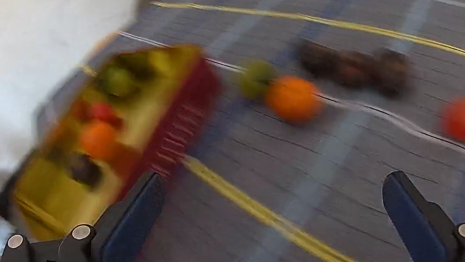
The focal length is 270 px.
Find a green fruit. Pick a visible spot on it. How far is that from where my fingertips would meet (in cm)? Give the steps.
Where the fingertips would meet: pixel (275, 170), depth ≈ 12.9 cm
Green fruit: pixel (255, 77), depth ≈ 23.2 cm
Ahead = object depth - fingertip depth = 23.2 - 12.9 = 10.3 cm
Right of the fingertips ≈ -1.6 cm
Down from the fingertips ≈ -5.2 cm
Distance = √(ahead² + right² + down²) = √(10.3² + (-1.6)² + (-5.2)²) = 11.6 cm
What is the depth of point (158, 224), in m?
0.185
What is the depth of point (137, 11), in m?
1.474
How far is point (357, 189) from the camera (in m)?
0.168
